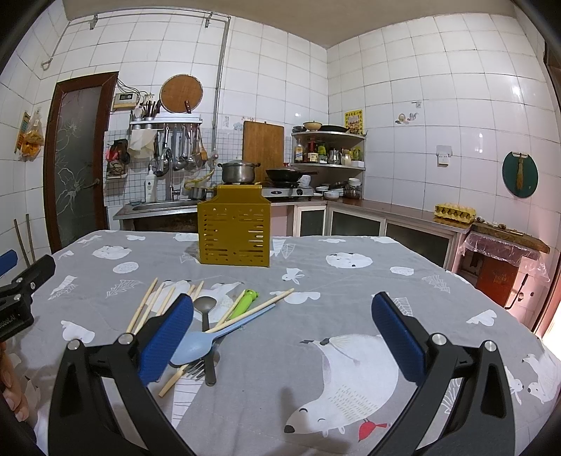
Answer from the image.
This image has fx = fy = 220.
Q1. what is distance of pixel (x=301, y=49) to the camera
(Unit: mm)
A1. about 1855 mm

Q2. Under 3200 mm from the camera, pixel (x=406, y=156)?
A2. yes

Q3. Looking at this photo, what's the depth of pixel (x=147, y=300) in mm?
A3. about 278 mm

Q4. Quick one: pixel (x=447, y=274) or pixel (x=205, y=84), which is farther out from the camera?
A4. pixel (x=205, y=84)

